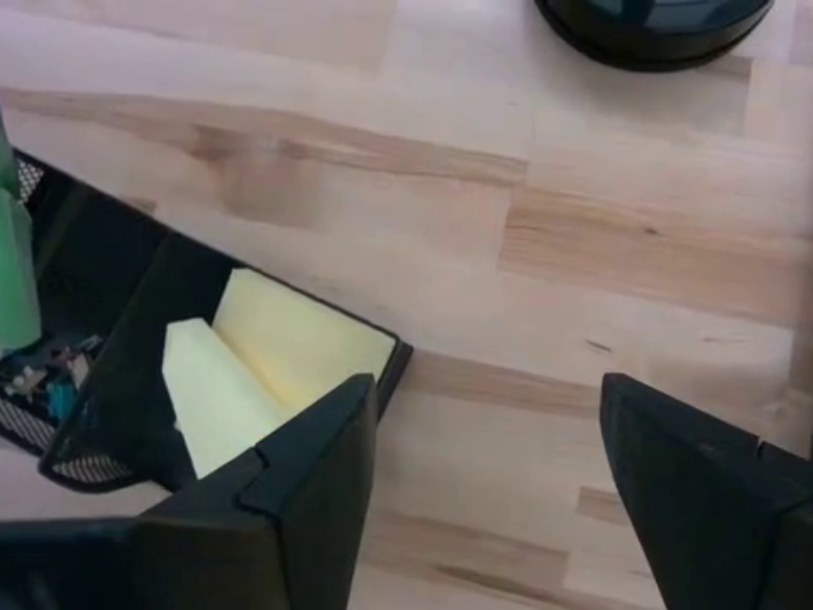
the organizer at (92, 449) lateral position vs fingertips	left 0.154 m
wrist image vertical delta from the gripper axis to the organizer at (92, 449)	down 0.077 m
